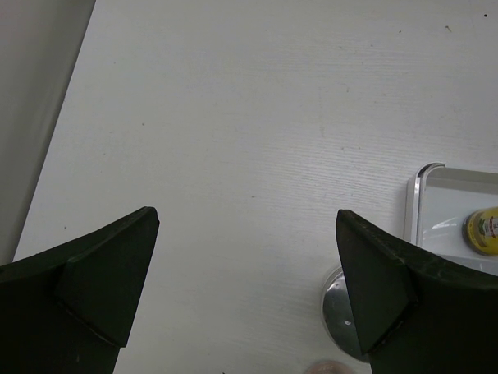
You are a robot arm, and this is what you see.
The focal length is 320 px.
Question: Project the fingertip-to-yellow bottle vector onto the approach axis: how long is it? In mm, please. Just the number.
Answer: 54

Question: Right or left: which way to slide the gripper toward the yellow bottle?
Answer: right

